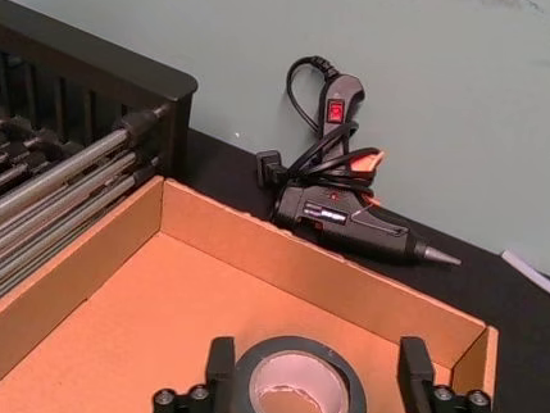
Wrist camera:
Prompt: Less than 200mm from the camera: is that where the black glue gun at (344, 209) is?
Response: No

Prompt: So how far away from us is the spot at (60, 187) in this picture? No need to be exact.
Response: 232mm

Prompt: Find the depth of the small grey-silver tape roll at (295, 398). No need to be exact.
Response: 243mm

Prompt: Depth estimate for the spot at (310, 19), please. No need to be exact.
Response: 328mm

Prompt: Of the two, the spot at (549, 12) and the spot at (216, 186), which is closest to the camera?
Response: The spot at (549, 12)

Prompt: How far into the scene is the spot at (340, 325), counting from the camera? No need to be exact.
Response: 283mm

